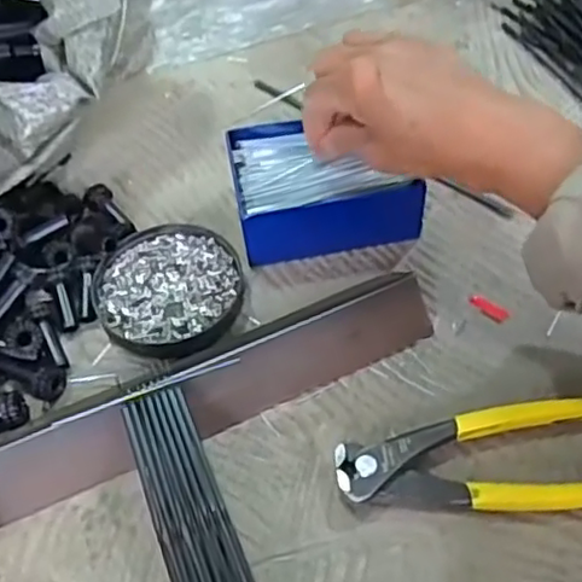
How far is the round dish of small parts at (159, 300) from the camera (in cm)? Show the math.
Edge pixels: (92, 292), (245, 292)
Actual size ≈ 8.8 cm
Size in pixels = 245 − 92 = 153 px
Focal length ≈ 740 px
Depth = focal length × actual size ÷ size in pixels = 740 × 8.8 ÷ 153 = 42.6 cm
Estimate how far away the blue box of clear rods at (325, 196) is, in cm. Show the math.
Edge pixels: (234, 193), (425, 193)
Actual size ≈ 11.6 cm
Size in pixels = 425 − 234 = 191 px
Depth = focal length × actual size ÷ size in pixels = 740 × 11.6 ÷ 191 = 44.9 cm
